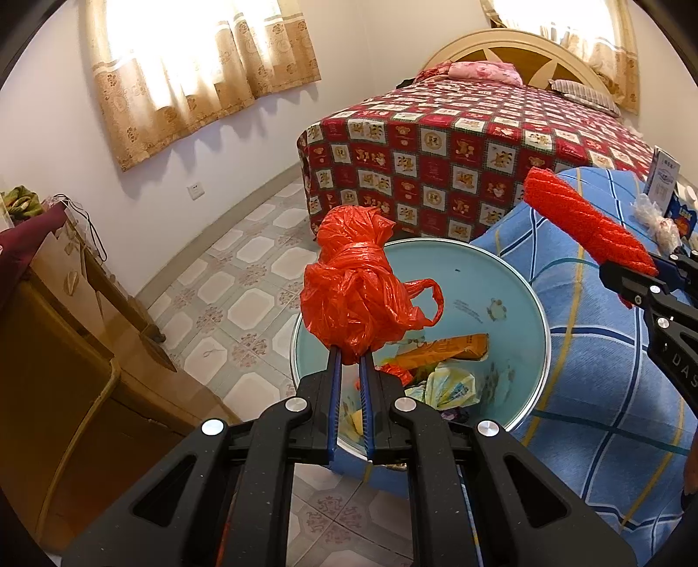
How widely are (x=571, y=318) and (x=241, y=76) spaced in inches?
67.94

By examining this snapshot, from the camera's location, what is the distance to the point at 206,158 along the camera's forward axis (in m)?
1.261

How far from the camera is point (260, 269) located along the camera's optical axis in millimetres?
1238

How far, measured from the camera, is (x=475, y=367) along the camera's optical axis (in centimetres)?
27.9

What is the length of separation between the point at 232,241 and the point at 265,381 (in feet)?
3.118

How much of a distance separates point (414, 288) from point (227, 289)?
1206 millimetres

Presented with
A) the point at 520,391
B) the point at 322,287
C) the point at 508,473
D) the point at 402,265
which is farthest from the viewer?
the point at 402,265

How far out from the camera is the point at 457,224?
0.810 m

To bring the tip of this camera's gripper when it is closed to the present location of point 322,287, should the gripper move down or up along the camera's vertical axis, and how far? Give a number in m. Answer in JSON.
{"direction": "up", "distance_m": 0.034}

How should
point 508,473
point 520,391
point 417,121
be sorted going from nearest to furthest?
point 508,473 < point 520,391 < point 417,121

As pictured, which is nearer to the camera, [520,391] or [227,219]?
[520,391]

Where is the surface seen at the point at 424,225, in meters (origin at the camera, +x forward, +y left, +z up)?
(0.898, -0.264, 0.214)

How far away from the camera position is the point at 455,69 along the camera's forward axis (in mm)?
1411

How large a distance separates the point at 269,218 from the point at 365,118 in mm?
993

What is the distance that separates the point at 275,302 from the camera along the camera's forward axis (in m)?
1.079

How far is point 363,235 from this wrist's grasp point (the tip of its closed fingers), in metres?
0.061

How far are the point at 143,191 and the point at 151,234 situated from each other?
24.7 cm

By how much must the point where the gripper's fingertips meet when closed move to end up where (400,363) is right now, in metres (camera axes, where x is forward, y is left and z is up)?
(0.227, -0.071, -0.071)

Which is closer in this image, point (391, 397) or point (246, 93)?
point (391, 397)

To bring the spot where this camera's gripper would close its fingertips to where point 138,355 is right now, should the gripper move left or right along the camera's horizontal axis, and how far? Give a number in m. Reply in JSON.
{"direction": "left", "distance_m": 0.386}

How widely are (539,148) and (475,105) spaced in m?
0.419

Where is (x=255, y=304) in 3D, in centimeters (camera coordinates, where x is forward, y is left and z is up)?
(108.7, 39.5, -7.5)

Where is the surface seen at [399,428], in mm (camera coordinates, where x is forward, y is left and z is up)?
(68, -14, -40)

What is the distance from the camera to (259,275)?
1212mm

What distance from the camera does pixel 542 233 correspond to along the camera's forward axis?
0.257 metres

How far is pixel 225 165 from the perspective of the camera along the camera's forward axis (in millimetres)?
1389
